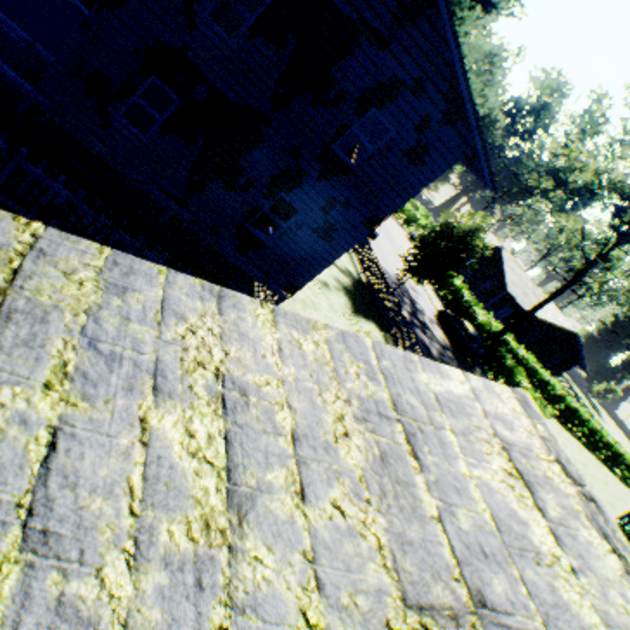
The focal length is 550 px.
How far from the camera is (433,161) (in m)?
16.7

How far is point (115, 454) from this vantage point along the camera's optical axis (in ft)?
6.63

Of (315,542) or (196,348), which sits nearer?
(315,542)

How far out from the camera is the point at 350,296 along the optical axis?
29.5 m

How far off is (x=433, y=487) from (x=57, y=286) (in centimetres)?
206

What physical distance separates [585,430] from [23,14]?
64.3m

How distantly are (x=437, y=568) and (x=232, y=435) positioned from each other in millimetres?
995

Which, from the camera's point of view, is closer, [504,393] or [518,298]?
[504,393]

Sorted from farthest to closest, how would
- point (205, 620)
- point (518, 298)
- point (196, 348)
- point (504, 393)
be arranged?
1. point (518, 298)
2. point (504, 393)
3. point (196, 348)
4. point (205, 620)

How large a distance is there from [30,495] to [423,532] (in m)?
1.67

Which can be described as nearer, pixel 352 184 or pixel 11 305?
pixel 11 305

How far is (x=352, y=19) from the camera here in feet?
45.4

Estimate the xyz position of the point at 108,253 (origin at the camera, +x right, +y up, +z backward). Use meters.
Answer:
(-1.15, 0.34, -2.92)

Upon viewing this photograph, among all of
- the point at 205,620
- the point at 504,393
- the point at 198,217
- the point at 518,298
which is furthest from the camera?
the point at 518,298

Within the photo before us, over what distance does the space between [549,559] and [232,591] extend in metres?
1.73

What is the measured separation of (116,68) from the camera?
1338 centimetres

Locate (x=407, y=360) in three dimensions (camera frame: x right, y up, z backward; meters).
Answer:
(0.57, -0.28, -3.73)

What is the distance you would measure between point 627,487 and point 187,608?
77.1 metres

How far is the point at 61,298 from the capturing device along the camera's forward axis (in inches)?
97.1

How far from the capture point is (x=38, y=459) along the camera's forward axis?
1.84 meters

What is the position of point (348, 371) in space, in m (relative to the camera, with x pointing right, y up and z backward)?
(0.17, -0.31, -3.28)

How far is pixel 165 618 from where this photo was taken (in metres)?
1.71

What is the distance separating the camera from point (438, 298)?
171ft
